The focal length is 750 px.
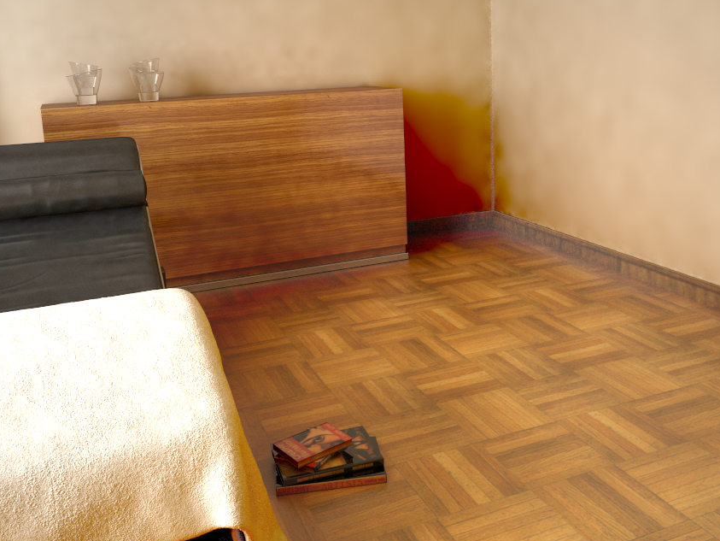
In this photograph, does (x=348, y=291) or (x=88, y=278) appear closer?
(x=88, y=278)

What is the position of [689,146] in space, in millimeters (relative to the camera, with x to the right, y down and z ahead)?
(1373, -512, 3056)

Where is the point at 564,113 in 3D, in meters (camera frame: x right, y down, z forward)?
(1.06, -0.81, 3.80)

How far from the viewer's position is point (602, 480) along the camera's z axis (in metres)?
1.95

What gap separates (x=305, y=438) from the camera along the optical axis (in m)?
2.08

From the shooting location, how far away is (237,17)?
3774 mm

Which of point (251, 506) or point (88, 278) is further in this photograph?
point (88, 278)

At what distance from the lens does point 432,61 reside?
4225 millimetres

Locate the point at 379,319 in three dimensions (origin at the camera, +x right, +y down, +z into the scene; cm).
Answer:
(8, 20, 315)

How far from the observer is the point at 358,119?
3.69 meters

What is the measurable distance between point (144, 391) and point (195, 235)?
2.00 m

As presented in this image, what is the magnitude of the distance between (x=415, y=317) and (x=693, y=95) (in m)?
1.46

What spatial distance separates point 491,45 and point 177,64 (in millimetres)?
1827

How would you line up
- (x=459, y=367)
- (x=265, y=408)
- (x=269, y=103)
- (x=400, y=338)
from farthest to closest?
(x=269, y=103) → (x=400, y=338) → (x=459, y=367) → (x=265, y=408)

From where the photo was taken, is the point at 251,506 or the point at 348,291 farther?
the point at 348,291

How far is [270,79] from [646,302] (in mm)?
2167

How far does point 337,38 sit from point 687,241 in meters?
2.06

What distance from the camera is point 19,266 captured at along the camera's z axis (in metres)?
2.48

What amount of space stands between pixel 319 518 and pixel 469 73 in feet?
10.2

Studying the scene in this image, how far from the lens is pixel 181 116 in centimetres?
338

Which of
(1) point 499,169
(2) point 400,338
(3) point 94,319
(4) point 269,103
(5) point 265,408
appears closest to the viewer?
(3) point 94,319

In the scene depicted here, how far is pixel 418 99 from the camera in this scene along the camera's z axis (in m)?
4.25

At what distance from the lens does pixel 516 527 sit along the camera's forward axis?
1796mm
